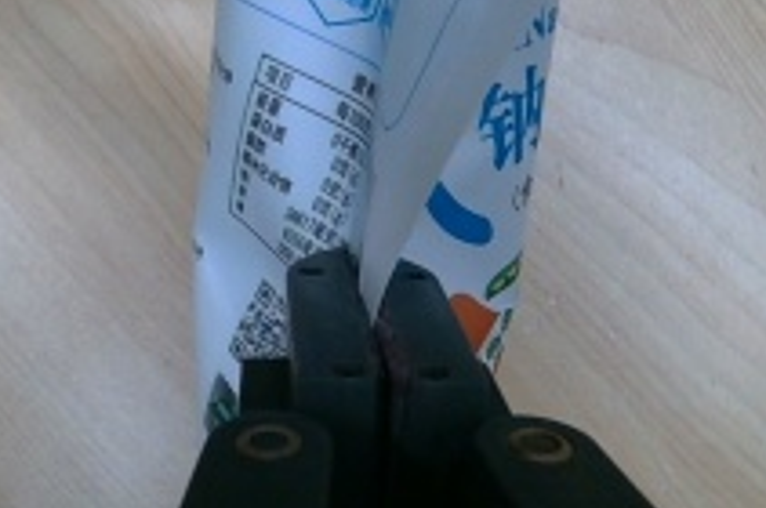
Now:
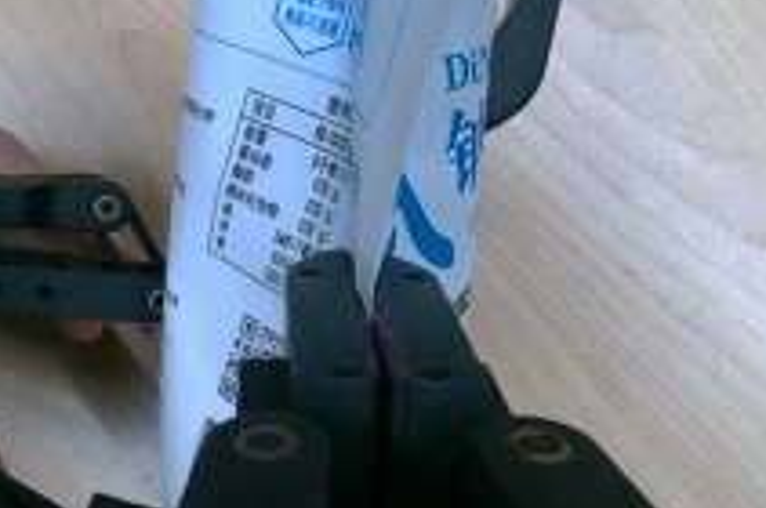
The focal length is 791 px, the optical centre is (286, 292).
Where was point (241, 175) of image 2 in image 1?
moved
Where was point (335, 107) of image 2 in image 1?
moved
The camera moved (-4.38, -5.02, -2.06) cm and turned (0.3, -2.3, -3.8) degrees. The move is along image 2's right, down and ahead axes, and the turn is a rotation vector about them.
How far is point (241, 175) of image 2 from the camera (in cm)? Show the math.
In image 1: it moved, so can't triangulate
Depth ≈ 13.2 cm
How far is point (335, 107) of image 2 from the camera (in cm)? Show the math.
In image 1: it moved, so can't triangulate
Depth ≈ 12.2 cm
